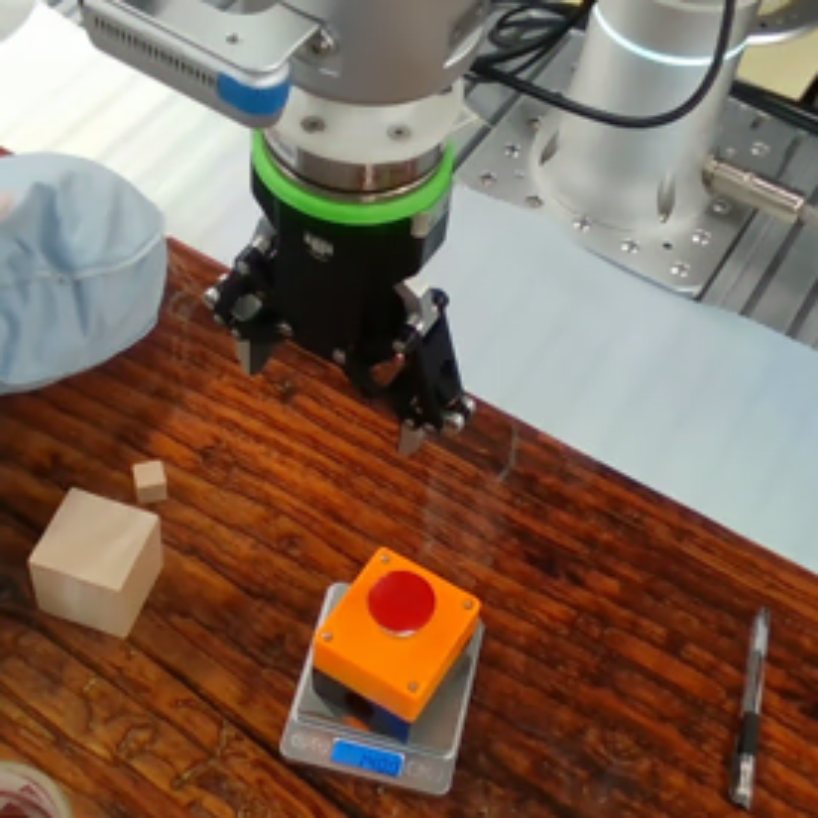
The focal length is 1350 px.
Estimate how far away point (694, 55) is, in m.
1.01
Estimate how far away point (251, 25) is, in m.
0.52
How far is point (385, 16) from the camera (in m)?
0.49
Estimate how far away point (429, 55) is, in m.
0.51
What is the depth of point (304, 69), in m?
0.51
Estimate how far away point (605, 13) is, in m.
1.03
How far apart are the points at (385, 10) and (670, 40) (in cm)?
57.3
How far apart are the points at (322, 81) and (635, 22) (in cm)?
56.0
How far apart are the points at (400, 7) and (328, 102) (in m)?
0.05
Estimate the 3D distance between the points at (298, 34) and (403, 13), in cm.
4.1
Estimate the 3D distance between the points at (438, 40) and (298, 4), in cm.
5.4
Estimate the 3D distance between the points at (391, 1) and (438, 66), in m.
0.04
